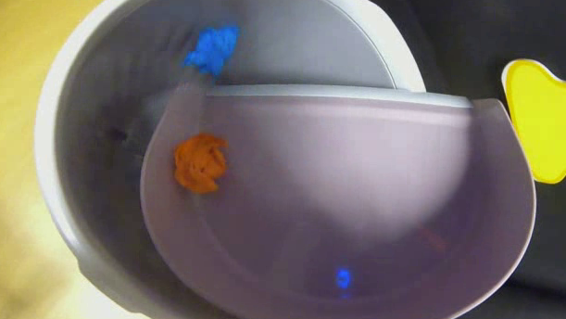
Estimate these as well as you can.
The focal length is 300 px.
<question>From where this photo was taken, how far away is the surface at <454, 148>?</question>
<answer>around 6.1 inches</answer>
<question>In this photo, does the orange paper ball lie less than 10 inches from the point the shot was taken from?</question>
<answer>yep</answer>
<question>Looking at this photo, what's the depth of the surface at <218, 8>?</question>
<answer>around 7.6 inches</answer>
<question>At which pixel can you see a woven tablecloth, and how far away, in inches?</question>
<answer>woven tablecloth not found</answer>
